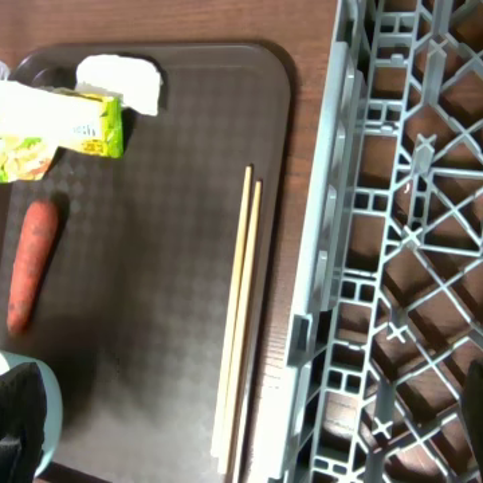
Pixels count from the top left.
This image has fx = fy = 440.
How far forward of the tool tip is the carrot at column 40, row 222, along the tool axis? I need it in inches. 11.8 inches.
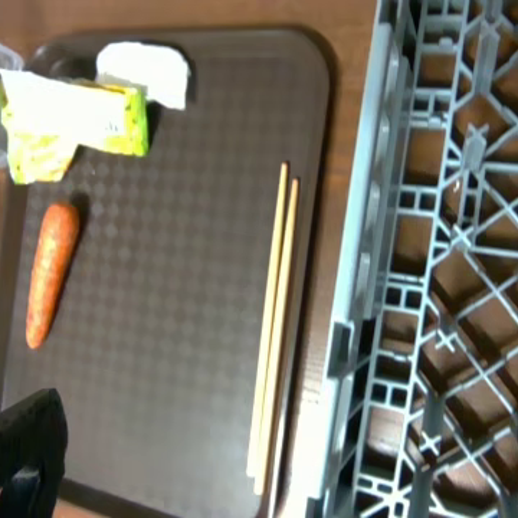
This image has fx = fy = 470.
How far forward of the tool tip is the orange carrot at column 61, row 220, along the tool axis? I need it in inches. 11.8 inches.
